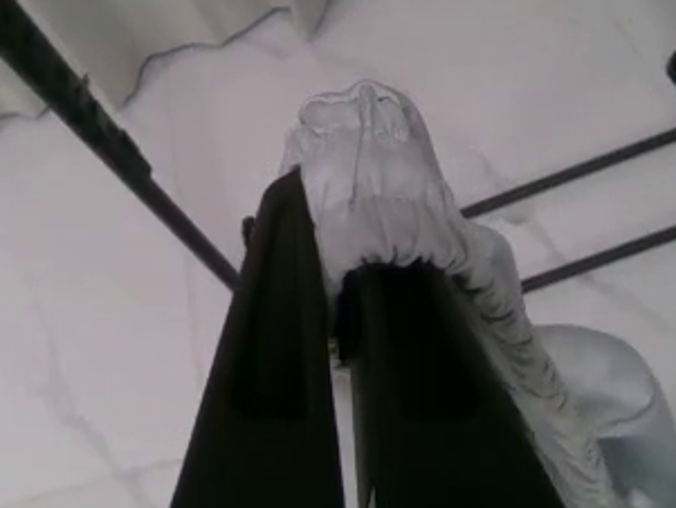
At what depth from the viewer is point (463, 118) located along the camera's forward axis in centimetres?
122.0

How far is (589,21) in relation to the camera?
124.6 centimetres

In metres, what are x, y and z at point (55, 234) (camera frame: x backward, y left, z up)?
(-1.323, 0.533, 0.035)

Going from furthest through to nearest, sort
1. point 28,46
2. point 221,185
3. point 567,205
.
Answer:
point 221,185
point 567,205
point 28,46

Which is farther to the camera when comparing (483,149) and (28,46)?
(483,149)

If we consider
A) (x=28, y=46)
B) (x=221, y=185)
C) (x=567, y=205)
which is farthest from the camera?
(x=221, y=185)

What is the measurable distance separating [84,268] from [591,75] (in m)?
0.920

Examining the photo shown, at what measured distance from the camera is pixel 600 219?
1088 mm

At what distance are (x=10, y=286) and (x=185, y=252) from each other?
35.5 cm

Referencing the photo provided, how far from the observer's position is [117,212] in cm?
131.2

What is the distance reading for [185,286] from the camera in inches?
47.49

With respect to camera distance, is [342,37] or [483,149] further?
[342,37]

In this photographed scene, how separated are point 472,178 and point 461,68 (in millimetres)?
223

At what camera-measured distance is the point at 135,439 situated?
1.109 metres

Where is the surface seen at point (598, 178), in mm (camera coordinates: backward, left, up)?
(-1117, -382, 113)

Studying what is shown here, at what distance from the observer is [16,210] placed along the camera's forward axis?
4.503 ft

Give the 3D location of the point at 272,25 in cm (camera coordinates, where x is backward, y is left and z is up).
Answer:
(-141.8, 13.0, 45.4)

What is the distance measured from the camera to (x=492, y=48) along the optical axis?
49.97 inches

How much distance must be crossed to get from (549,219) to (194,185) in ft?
1.977

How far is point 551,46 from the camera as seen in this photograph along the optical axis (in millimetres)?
1242

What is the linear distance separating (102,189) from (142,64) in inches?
11.19

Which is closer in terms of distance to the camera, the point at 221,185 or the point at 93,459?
the point at 93,459

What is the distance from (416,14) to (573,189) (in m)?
0.462
